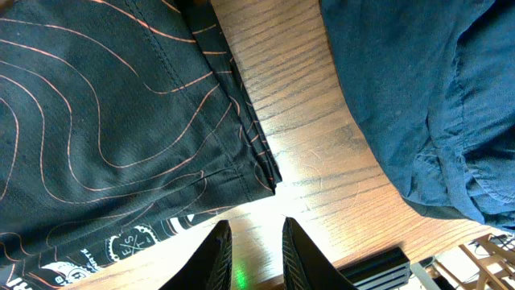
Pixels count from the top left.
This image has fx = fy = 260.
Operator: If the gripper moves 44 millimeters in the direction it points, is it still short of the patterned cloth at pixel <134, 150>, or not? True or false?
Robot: true
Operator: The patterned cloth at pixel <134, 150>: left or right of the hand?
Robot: Left, I think.
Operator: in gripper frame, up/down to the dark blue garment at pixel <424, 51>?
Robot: A correction of 59 millimeters up.
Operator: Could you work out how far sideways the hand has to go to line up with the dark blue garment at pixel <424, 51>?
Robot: That's 87 millimeters to the right.
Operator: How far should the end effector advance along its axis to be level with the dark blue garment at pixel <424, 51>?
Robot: The dark blue garment at pixel <424, 51>: 71 millimeters.
